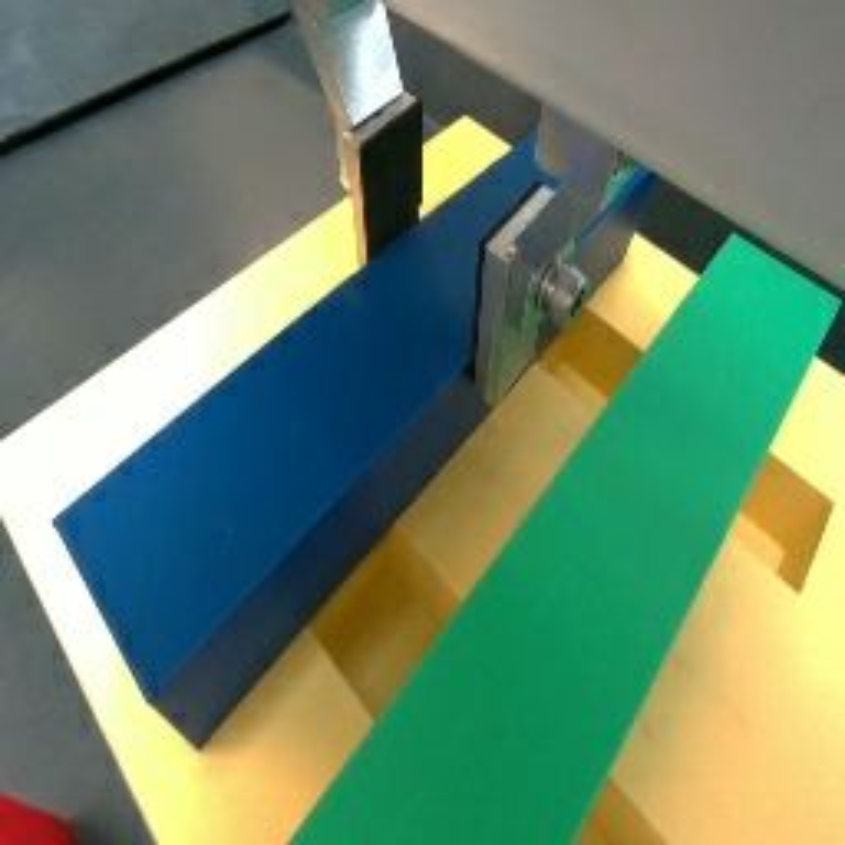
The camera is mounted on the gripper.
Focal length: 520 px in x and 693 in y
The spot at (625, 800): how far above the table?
5.2 centimetres.

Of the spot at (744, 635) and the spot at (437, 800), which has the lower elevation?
The spot at (744, 635).

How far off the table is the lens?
18.7 centimetres.

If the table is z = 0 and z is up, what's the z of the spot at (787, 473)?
5.2 centimetres.

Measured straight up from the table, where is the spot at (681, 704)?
5.5 centimetres.

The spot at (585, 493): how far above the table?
8.2 centimetres.

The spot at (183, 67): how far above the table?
0.0 centimetres.

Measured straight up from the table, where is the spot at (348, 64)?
12.8 centimetres.

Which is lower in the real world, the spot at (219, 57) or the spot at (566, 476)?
The spot at (219, 57).

